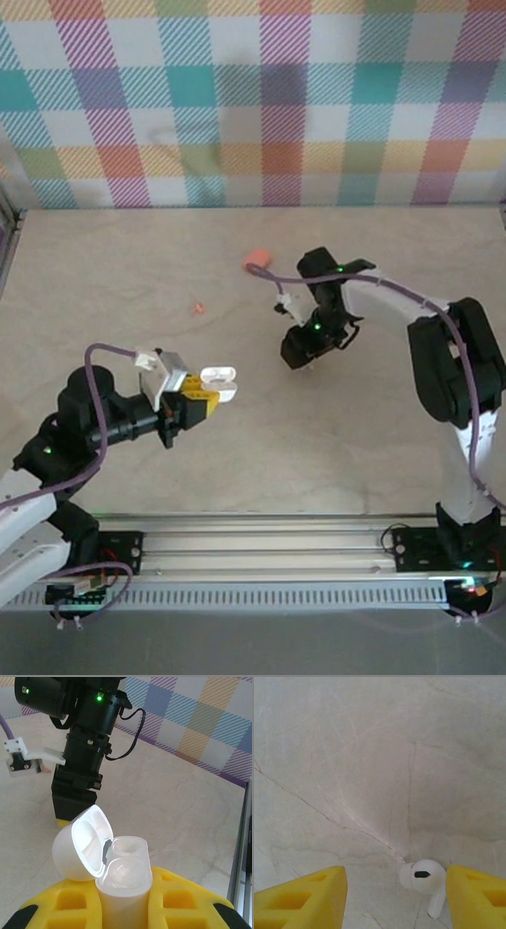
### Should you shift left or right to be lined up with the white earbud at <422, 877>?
right

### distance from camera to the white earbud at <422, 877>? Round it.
roughly 4 in

